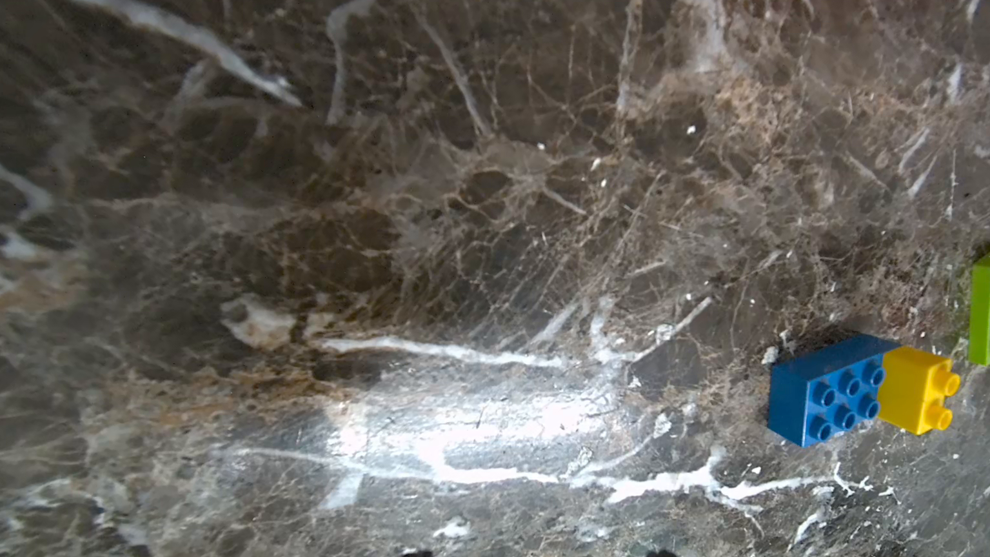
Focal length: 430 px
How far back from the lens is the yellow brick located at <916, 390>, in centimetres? 19.2 centimetres.
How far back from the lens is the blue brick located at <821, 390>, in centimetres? 18.7 centimetres.
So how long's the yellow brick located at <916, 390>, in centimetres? 3.5 centimetres.
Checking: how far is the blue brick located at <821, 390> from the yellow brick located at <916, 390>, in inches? 1.8 inches.
